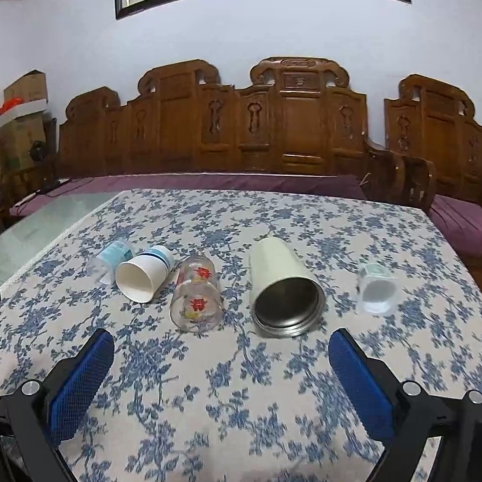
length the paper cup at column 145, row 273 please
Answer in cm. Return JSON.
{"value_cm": 10.0}
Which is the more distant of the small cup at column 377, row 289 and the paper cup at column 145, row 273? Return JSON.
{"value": "paper cup"}
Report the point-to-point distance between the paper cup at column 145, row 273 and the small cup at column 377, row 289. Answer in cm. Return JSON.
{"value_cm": 32.3}
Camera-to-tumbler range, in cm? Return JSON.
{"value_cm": 34.4}
